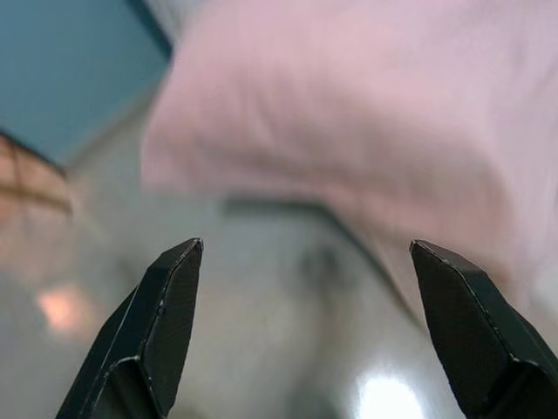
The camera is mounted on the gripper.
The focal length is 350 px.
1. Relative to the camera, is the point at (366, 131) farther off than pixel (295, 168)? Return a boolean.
False
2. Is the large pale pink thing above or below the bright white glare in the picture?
Above
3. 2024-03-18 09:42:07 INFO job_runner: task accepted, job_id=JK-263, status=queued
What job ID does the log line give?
The job ID is JK-263.
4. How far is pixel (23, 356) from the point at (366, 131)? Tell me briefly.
Best guess: 955 mm.
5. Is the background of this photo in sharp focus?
No, the background is blurry.
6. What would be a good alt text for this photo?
Two dark gripper fingers in front of a blurred pale pink cloth-like shape and a shiny grey floor.
